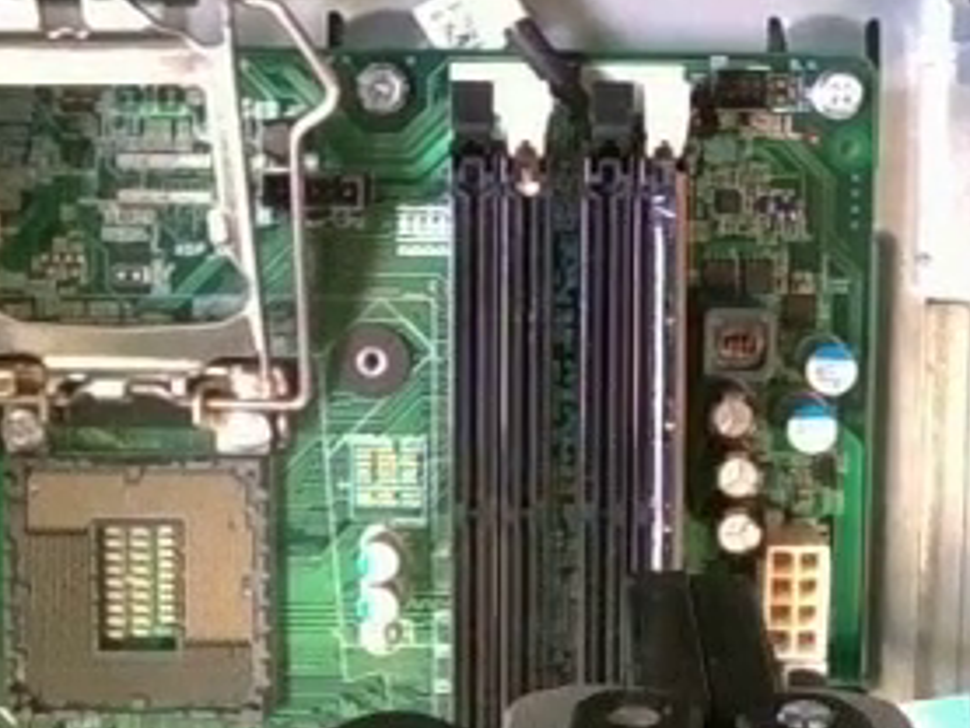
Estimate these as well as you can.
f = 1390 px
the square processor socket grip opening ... 1.6 inches.
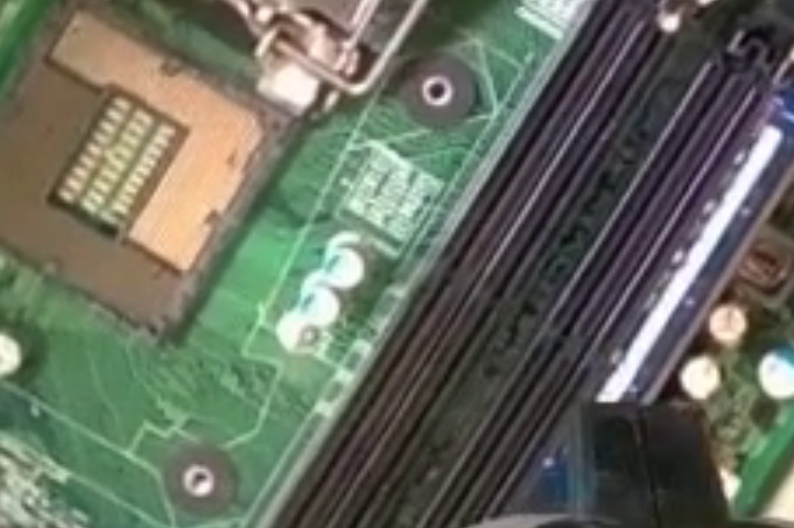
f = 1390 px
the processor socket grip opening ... 1.6 inches.
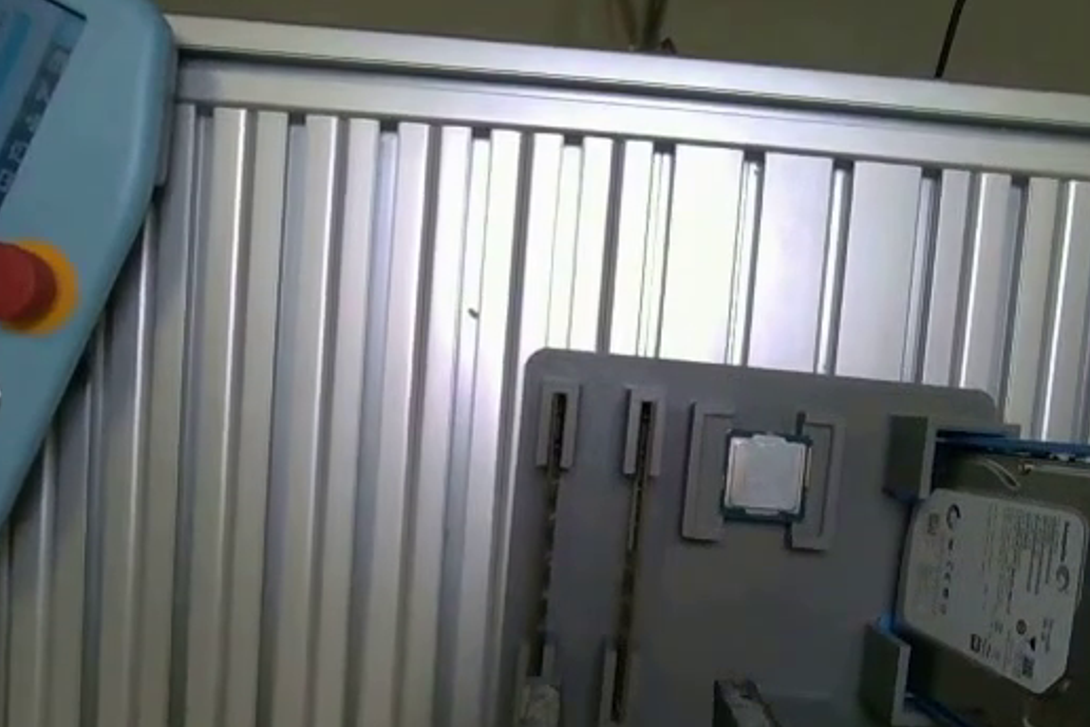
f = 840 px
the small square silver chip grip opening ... 1.3 inches.
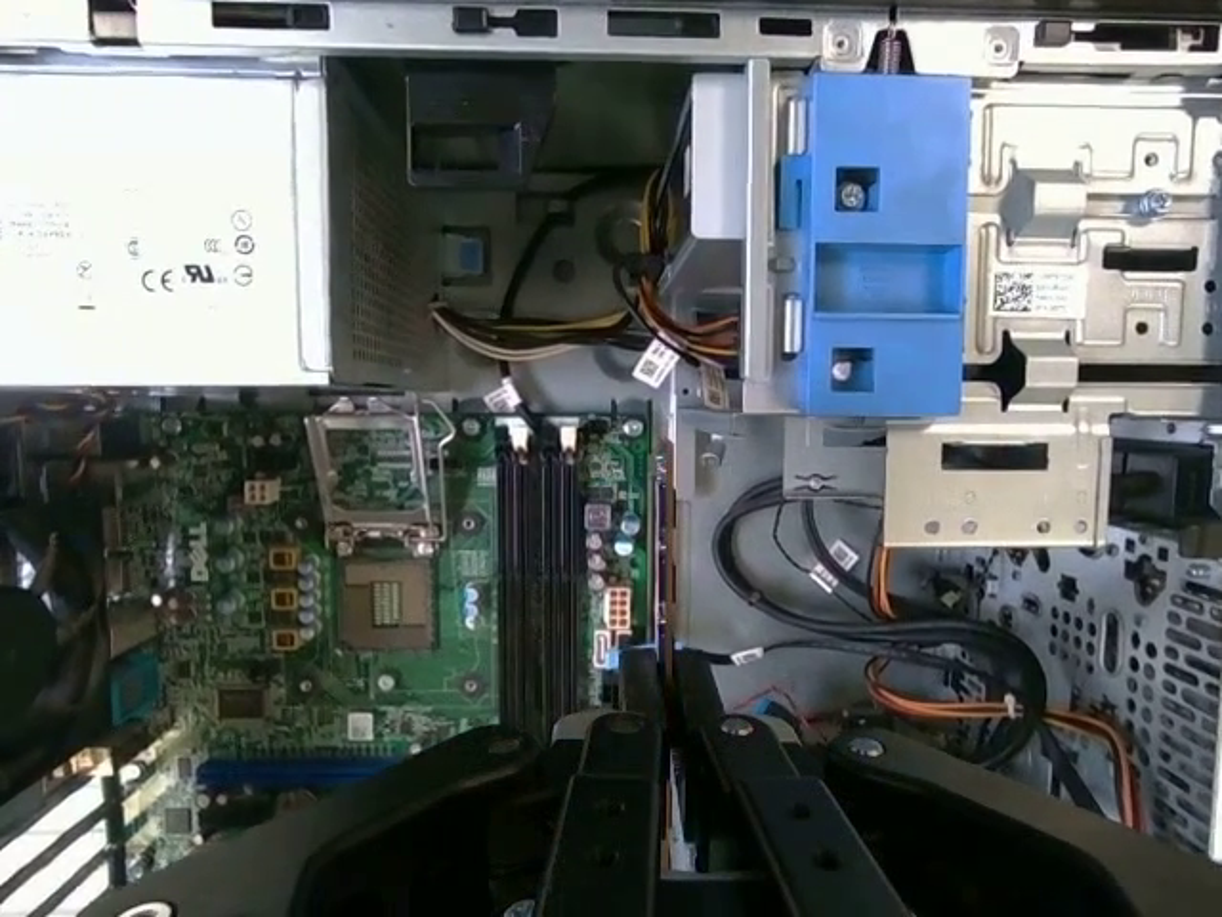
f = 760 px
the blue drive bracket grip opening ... 1.8 inches.
